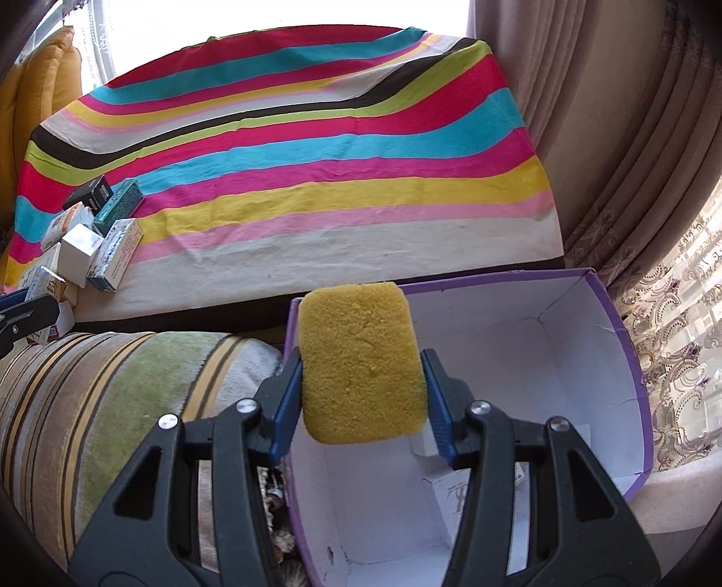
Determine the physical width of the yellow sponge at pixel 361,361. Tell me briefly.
Around 4.6 cm across.
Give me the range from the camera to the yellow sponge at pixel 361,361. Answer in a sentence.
The depth is 10.3 cm.
